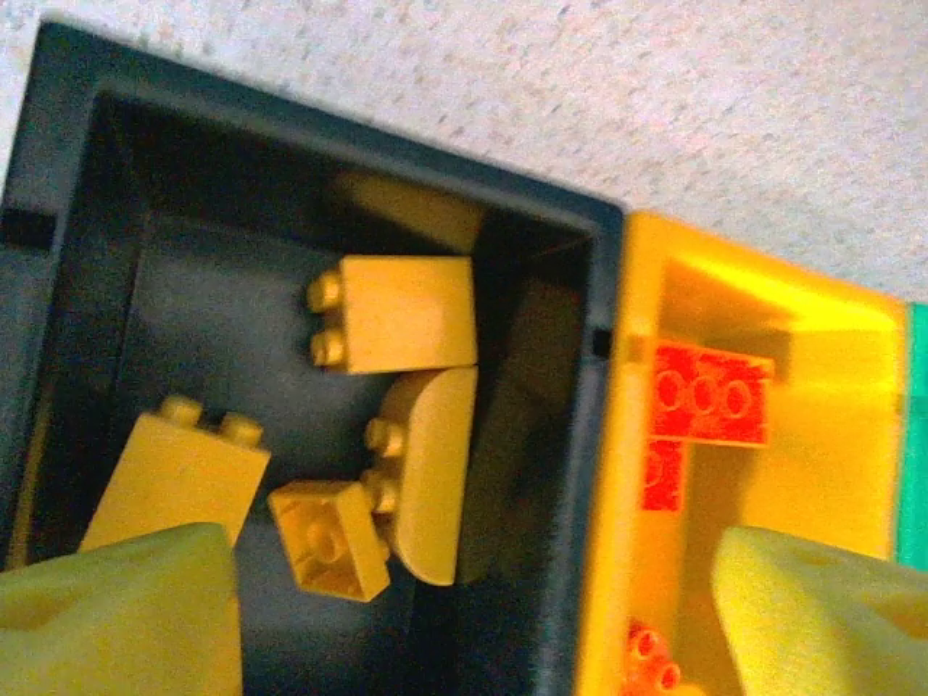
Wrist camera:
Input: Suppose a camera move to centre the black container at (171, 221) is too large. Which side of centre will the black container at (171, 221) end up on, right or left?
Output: right
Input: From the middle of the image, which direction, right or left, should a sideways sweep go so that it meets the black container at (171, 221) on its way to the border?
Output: left
